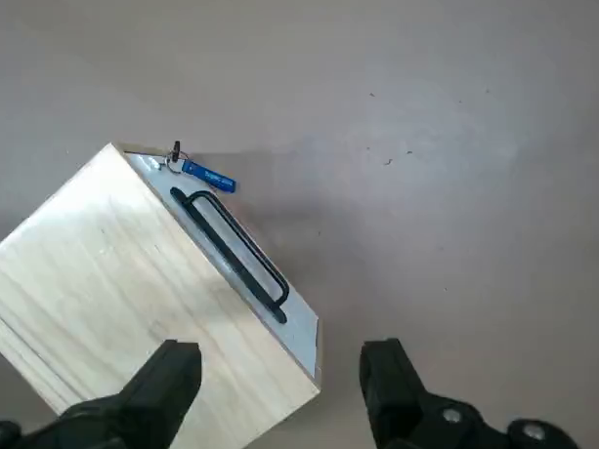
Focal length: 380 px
Prompt: Camera-to-pixel 409,239 range?
Response: 58.2 cm

Prompt: Between pixel 240,181 and pixel 210,327, what's closest to the camera?
Response: Pixel 210,327

Prompt: How much distance lies between pixel 210,327 and pixel 316,7, point to point?
Response: 46.8 cm

Prompt: Need to know if pixel 316,7 is further from the camera than pixel 50,225. True or false?
Response: True

Prompt: Please report the distance between the lens and pixel 406,61.
Response: 55.1 cm

Prompt: If I'm looking through this camera, how far away is pixel 169,211?
Response: 39.8 cm

Prompt: need distance pixel 409,239 to pixel 240,181
Response: 27.8 cm

